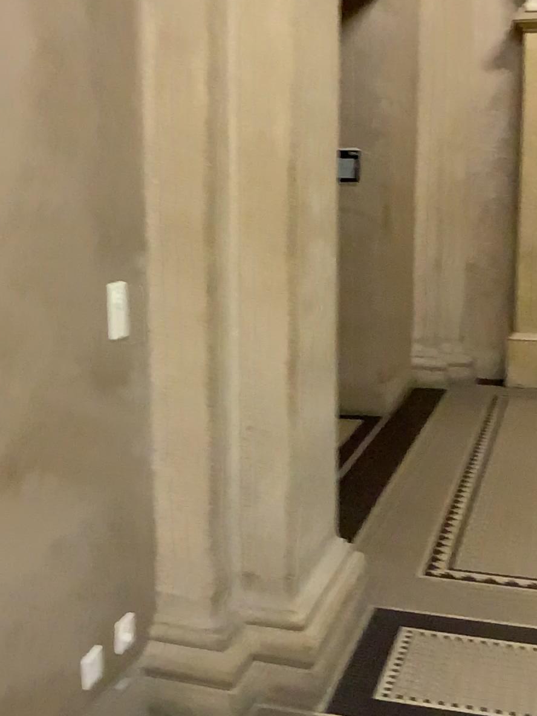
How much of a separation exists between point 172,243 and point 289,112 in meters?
0.52

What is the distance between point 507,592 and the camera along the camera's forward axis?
355 cm

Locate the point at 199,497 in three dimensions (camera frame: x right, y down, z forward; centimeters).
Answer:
(-19, 39, 275)

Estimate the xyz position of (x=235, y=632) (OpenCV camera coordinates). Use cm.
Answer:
(-9, 79, 281)

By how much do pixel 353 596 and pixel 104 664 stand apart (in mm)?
1033

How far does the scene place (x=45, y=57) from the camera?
2068mm

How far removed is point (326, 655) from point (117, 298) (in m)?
1.24

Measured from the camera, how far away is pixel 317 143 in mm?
2911

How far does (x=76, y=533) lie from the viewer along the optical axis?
7.70ft

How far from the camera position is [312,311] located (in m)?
2.99

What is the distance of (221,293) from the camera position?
2.72 meters

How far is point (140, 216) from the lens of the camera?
2544mm

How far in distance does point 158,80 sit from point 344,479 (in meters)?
2.71

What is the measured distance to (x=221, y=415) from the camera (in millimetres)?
2796

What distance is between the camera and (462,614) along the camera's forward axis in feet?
11.1

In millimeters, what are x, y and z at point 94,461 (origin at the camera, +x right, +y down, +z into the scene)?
(-430, 254, 2418)
